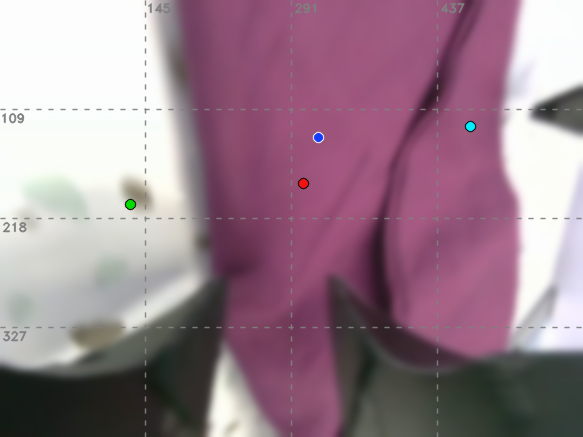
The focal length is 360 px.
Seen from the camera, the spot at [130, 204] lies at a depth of 13cm.
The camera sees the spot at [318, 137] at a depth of 18cm.
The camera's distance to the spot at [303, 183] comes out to 18cm.
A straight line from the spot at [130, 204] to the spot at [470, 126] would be 25cm long.
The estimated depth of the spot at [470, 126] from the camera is 28cm.
